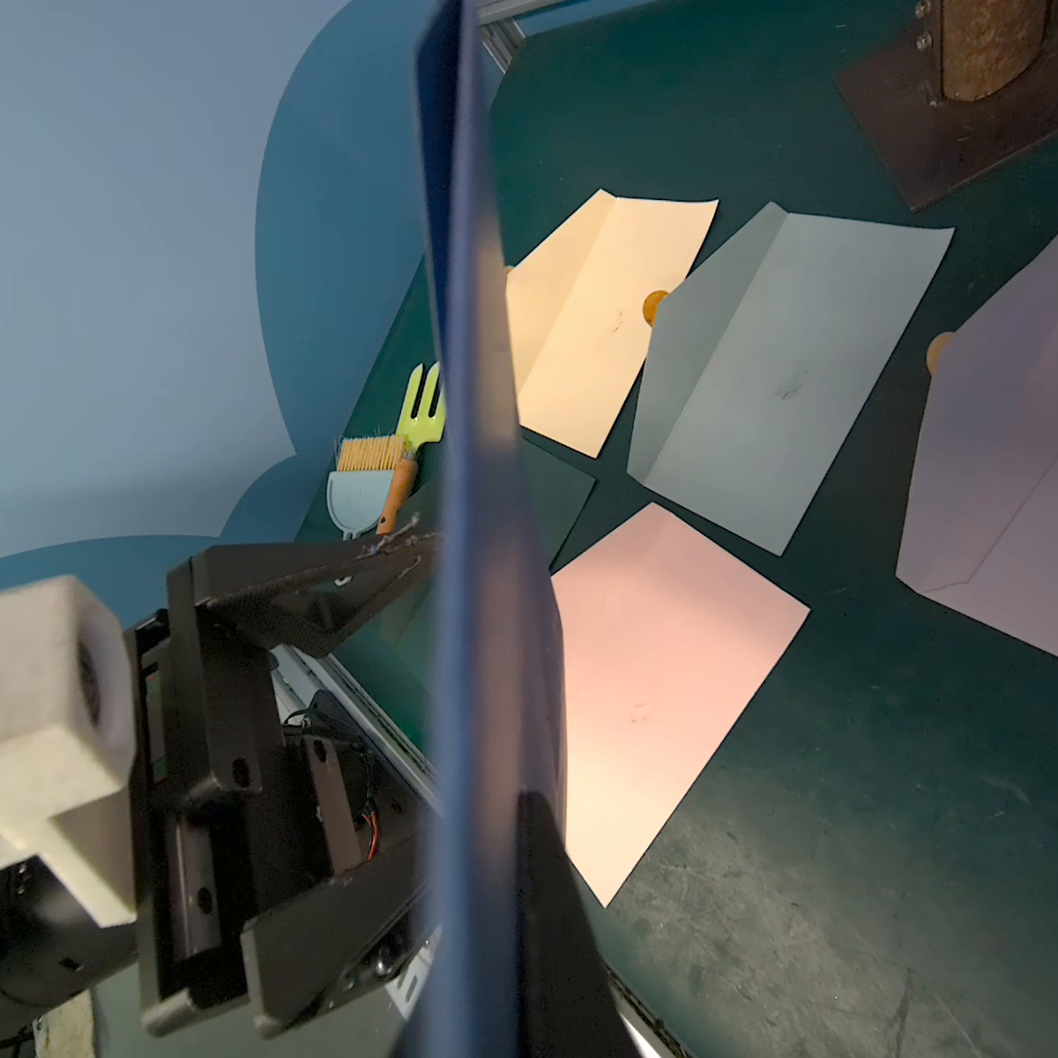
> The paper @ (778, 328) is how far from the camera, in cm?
42.8
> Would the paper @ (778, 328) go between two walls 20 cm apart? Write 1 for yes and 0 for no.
1
